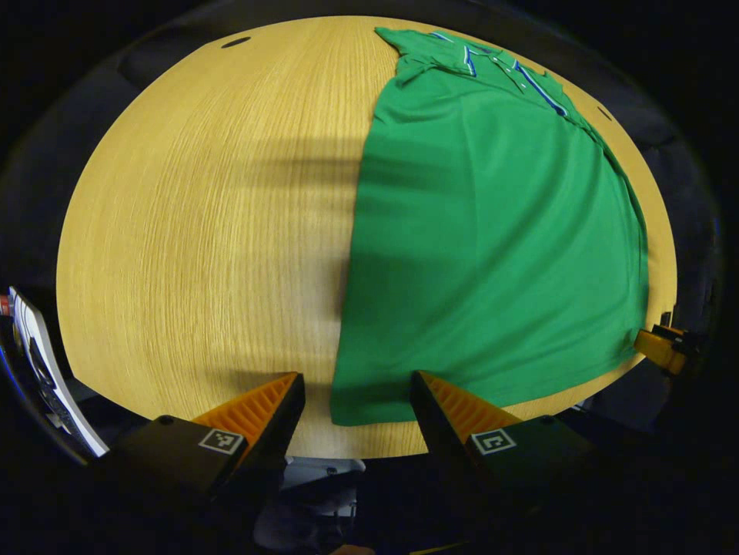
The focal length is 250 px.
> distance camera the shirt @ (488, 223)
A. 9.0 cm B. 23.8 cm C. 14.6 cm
C
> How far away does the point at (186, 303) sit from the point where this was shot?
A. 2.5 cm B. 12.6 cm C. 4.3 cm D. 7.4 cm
B
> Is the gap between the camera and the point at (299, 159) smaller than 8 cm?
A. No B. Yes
A
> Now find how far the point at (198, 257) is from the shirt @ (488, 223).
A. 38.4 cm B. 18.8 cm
B
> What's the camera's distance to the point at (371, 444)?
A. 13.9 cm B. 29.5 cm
A
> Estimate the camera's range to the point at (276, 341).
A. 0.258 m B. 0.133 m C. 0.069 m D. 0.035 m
B
